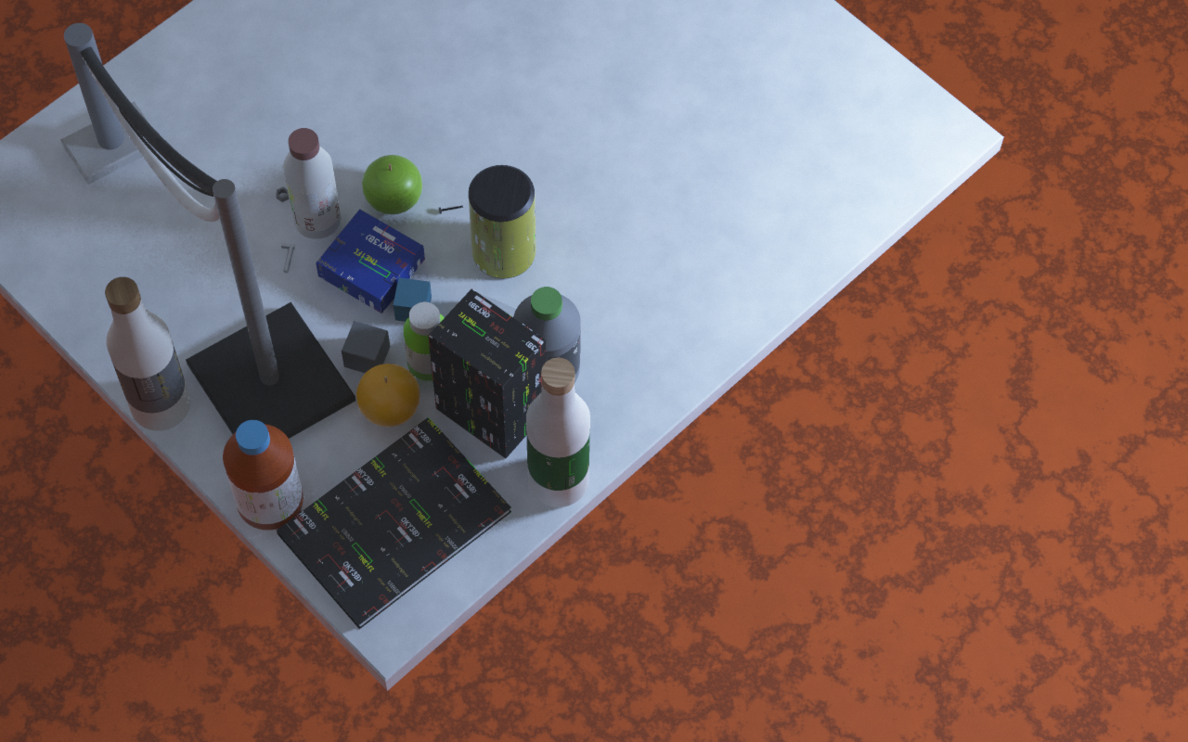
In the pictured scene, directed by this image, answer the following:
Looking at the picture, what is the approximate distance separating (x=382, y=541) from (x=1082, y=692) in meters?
1.119

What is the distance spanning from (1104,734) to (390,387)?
1161mm

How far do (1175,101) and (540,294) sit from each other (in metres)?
1.492

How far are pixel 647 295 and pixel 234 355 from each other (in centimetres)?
42.4

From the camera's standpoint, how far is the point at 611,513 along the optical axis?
10.047ft

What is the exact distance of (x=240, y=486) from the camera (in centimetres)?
217.5

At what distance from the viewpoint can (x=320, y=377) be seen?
231.9 cm

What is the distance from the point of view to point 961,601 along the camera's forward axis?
3011 millimetres

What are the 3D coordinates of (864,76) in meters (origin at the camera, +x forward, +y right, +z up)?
(2.512, 0.293, 0.319)

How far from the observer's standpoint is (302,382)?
2.316m

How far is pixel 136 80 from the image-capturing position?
2.498m

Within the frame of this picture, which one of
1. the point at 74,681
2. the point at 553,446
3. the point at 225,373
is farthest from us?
the point at 74,681

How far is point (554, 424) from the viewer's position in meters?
2.131

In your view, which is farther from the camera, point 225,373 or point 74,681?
point 74,681

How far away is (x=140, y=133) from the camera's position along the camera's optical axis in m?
2.208

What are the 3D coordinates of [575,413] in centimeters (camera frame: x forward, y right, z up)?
(213.3, -1.7, -3.9)

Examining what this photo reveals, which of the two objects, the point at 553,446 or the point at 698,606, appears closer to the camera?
the point at 553,446
